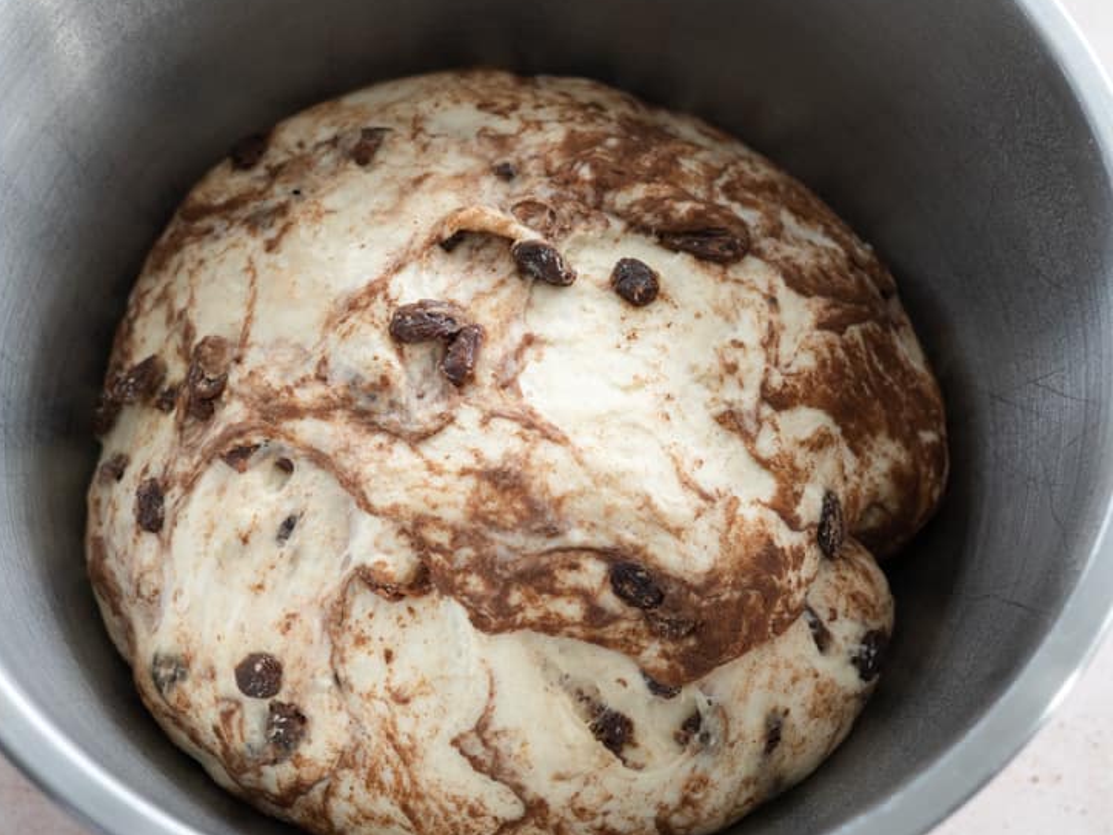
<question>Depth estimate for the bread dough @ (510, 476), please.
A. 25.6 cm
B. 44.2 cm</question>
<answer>B. 44.2 cm</answer>
